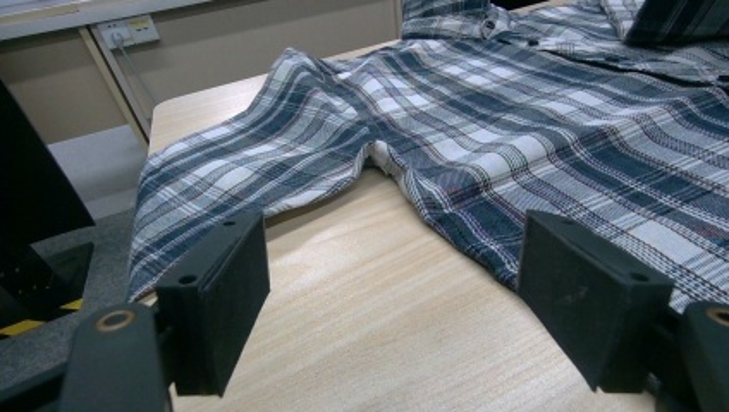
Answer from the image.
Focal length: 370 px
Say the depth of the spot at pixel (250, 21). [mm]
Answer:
1443 millimeters
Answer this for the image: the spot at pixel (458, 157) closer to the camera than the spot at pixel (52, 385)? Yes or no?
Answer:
no
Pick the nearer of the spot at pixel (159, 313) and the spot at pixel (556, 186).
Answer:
the spot at pixel (159, 313)
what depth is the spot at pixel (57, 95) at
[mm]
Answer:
1319 millimeters
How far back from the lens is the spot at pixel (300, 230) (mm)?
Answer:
206 millimeters
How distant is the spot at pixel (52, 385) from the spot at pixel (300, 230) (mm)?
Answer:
150 millimeters
